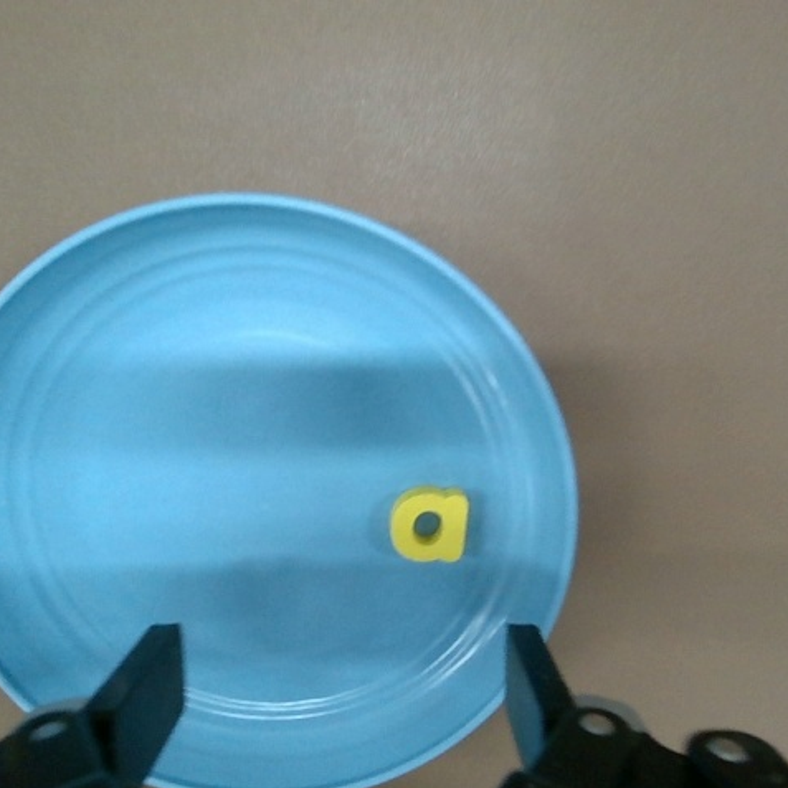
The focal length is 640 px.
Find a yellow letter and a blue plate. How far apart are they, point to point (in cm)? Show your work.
Yellow letter: pixel (436, 504), depth ≈ 20.8 cm
Blue plate: pixel (187, 420), depth ≈ 20.9 cm
Gap across the image ≈ 8.6 cm
Depth gap = 20.9 − 20.8 = 0.1 cm
Straight-line distance = √(gap across the image² + depth gap²) = √(8.6² + 0.1²) = 8.6 cm
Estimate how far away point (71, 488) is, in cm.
21.2
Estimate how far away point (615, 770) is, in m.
0.097
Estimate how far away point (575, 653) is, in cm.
23.3
